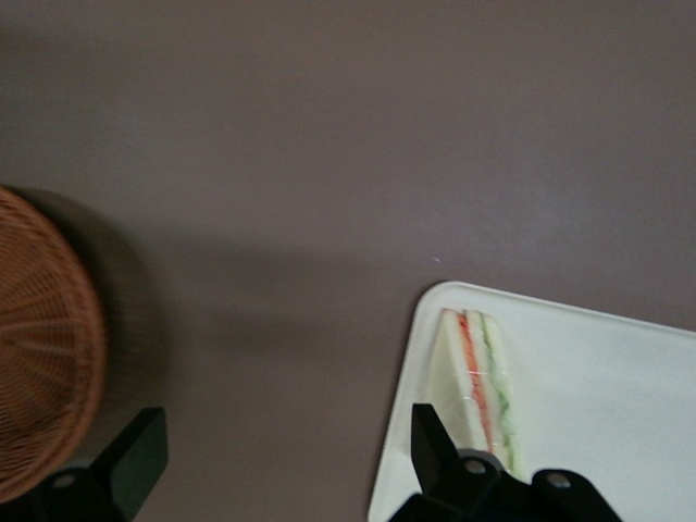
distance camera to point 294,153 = 0.381 metres
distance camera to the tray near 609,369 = 0.379 metres
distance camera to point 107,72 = 0.380 metres
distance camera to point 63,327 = 0.380 metres
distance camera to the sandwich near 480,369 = 0.365 metres
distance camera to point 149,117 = 0.382 metres
